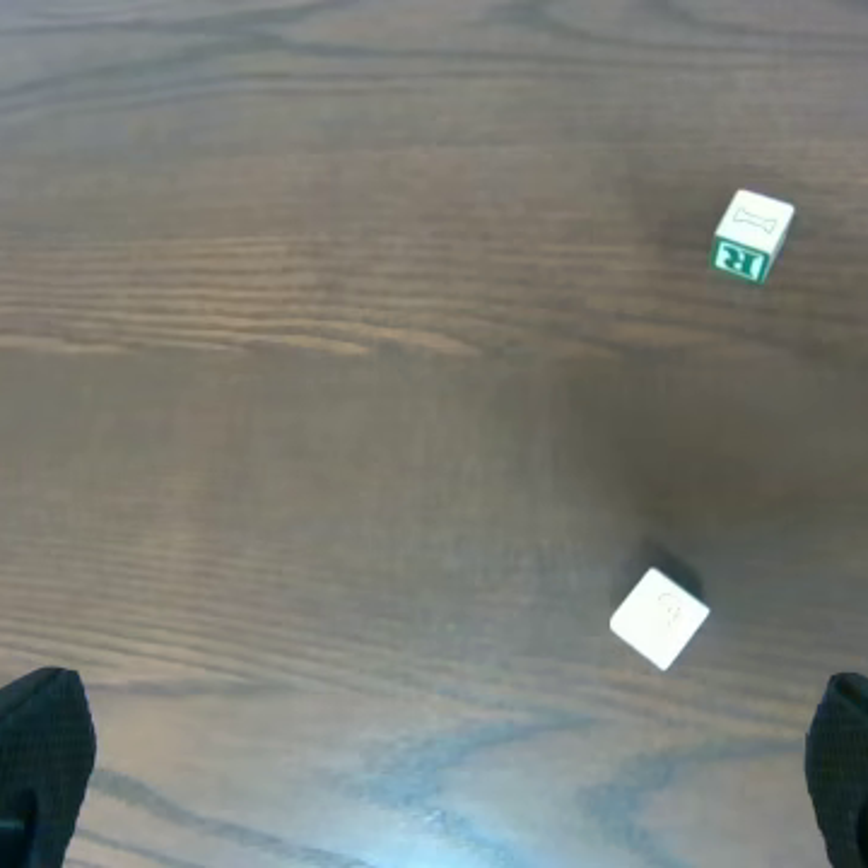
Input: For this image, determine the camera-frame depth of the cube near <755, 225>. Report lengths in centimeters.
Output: It's about 38.6 cm away.
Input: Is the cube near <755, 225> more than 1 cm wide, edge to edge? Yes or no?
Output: Yes
